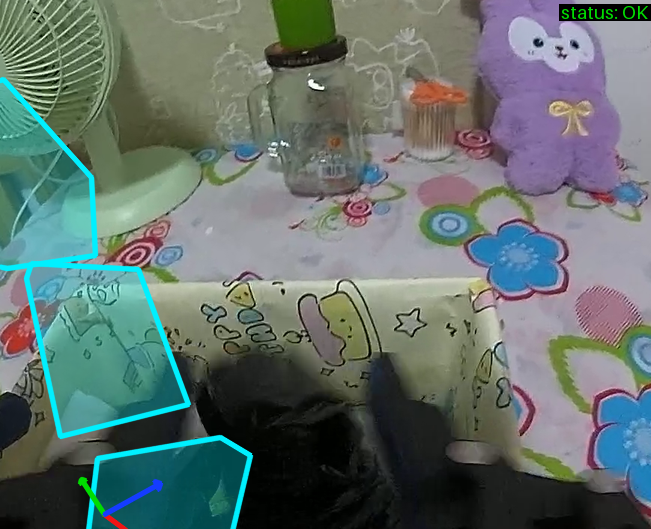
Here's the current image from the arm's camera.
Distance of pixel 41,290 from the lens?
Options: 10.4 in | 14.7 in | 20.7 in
14.7 in
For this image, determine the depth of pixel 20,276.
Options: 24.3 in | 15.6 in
15.6 in
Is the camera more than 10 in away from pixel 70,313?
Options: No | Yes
No
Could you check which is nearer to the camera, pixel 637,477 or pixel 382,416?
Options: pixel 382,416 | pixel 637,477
pixel 382,416
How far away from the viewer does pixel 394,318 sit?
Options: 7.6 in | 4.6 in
7.6 in
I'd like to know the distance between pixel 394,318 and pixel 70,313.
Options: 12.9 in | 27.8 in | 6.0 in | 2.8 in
6.0 in
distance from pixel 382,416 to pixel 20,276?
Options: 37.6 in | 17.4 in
17.4 in
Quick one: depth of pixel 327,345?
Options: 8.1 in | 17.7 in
8.1 in
